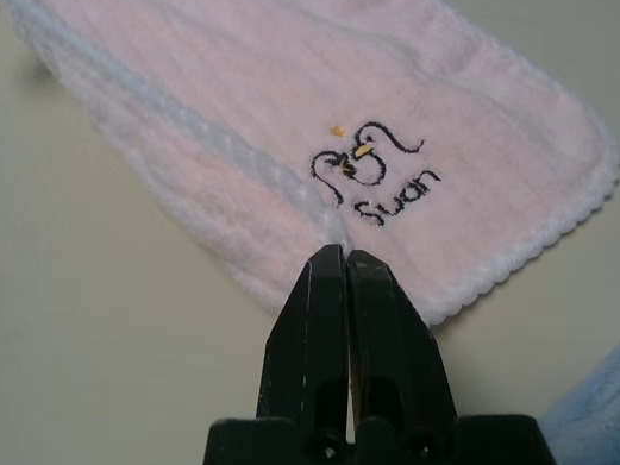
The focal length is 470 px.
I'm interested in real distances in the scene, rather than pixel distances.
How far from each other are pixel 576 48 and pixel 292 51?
154 millimetres

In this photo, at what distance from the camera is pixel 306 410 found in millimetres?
76

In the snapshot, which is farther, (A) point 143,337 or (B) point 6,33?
(B) point 6,33

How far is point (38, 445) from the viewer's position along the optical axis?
6.33 inches

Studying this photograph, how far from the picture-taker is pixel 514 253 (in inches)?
7.36

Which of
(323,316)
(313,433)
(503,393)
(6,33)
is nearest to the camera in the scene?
(313,433)

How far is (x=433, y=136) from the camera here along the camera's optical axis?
19.8 centimetres

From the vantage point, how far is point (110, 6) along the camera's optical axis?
0.738 ft

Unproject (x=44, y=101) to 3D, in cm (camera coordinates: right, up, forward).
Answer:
(-13.5, 6.7, 23.2)

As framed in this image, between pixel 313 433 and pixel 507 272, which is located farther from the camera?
pixel 507 272

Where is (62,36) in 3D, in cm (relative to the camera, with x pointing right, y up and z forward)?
(-11.9, 9.5, 21.9)

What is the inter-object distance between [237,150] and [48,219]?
0.092 m

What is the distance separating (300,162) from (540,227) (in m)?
0.101

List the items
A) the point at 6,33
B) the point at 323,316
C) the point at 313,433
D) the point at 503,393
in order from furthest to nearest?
the point at 6,33 → the point at 503,393 → the point at 323,316 → the point at 313,433

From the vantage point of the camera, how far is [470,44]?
22.2cm

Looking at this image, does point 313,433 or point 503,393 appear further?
point 503,393

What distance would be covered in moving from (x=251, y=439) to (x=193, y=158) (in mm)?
142

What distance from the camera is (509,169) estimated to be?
196 mm

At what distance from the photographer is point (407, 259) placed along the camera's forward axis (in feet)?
0.566

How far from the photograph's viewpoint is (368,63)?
0.210 metres

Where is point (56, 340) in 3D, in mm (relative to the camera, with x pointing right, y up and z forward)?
(-97, -42, 178)

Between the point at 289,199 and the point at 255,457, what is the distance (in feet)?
0.387

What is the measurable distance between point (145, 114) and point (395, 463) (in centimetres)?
17.7
